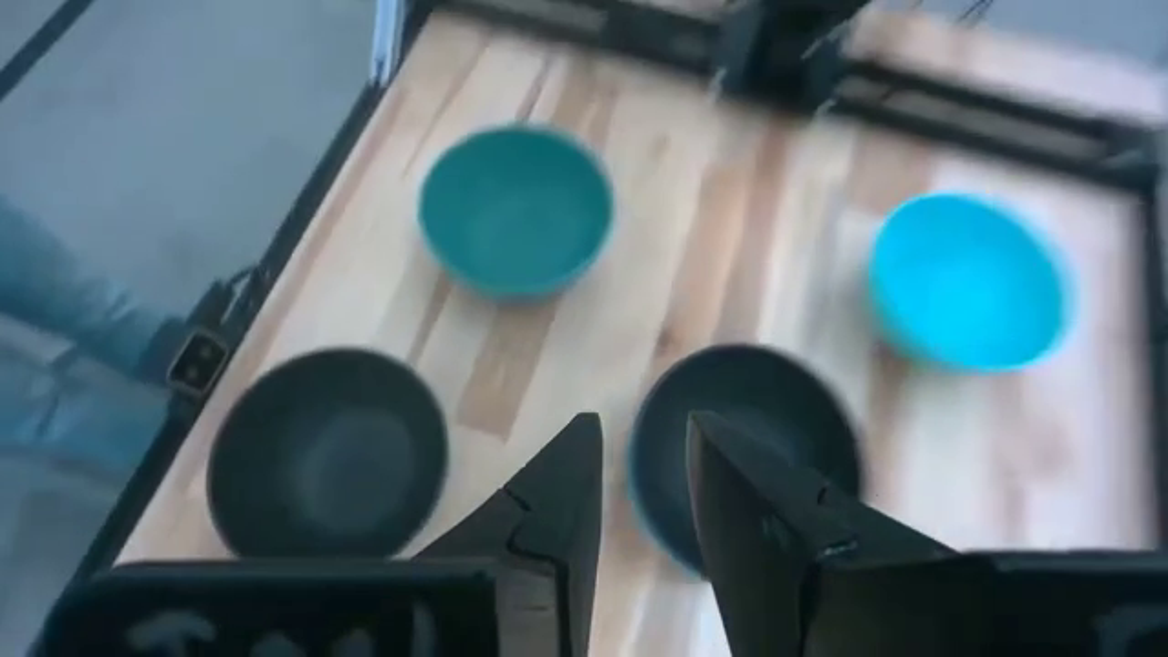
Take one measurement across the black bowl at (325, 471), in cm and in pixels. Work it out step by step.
True span ≈ 14.5 cm
Opposite edges: (212, 452), (446, 452)
Span in pixels = 446 - 212 = 234 px
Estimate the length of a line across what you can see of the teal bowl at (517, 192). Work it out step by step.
True span ≈ 14.6 cm
Opposite edges: (420, 211), (612, 211)
Span in pixels = 612 - 420 = 192 px
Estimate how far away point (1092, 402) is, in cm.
48.9
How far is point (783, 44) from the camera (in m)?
0.548
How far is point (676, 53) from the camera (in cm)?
58.7
